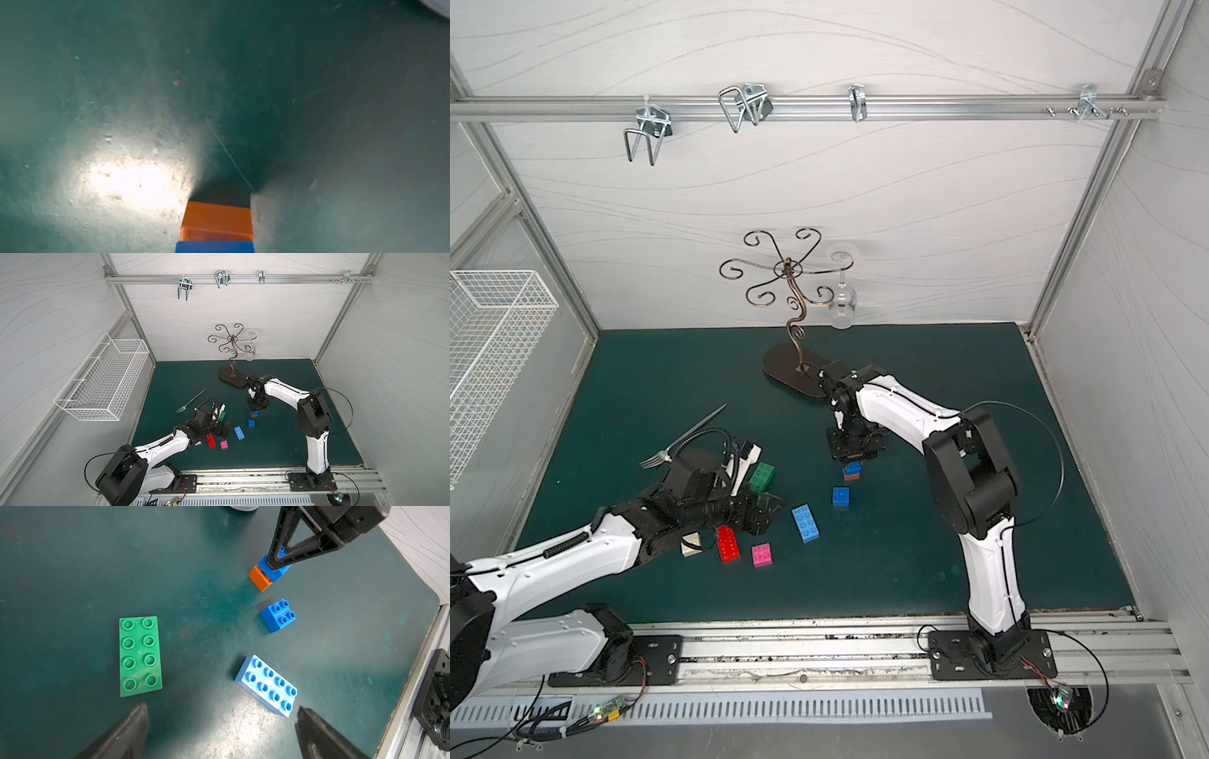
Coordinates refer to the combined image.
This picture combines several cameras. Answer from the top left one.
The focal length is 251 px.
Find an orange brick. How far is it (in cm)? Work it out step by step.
Location: (216, 221)
Edge pixels: (182, 221), (252, 221)
Apparent span = 252 - 182 = 70 px
Actual span: about 3.2 cm
Depth = focal length * actual span / apparent span = 251 * 3.2 / 70 = 11.5 cm
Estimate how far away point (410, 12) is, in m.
0.092
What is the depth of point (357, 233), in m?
0.128
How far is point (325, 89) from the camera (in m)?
0.104
